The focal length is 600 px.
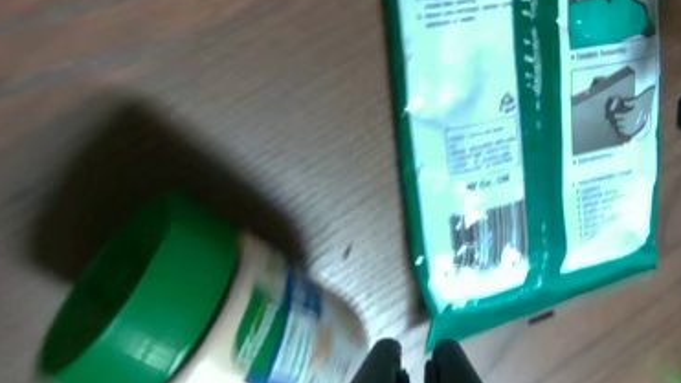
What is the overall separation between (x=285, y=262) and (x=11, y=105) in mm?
100

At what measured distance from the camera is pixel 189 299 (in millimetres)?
174

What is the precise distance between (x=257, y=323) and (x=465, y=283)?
4.63 inches

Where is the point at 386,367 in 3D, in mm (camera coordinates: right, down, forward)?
(7, 24, 83)

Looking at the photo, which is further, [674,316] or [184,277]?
[674,316]

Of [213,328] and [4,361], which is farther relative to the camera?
[4,361]

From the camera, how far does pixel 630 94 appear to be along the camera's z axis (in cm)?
25.7

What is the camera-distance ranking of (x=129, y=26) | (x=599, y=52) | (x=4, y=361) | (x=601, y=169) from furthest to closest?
(x=601, y=169)
(x=599, y=52)
(x=4, y=361)
(x=129, y=26)

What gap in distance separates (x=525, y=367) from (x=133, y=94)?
0.23 meters

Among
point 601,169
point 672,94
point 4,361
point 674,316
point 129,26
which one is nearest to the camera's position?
point 129,26

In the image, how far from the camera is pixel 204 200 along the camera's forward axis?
22.9cm

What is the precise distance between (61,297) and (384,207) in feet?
0.41

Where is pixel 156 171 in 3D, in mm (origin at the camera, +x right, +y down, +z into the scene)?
(-64, -7, 220)

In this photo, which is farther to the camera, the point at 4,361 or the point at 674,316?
the point at 674,316

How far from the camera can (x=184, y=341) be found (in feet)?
0.57

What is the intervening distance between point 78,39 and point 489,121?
0.15 m

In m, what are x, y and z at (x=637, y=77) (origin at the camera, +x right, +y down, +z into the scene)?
(0.135, -0.052, 0.255)

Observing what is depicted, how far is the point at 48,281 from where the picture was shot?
220mm

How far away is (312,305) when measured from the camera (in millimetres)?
200

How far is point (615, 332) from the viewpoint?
330mm

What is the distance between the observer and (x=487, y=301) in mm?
276

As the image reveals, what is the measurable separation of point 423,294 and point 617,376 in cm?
16.0

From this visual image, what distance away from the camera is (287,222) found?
0.24 m
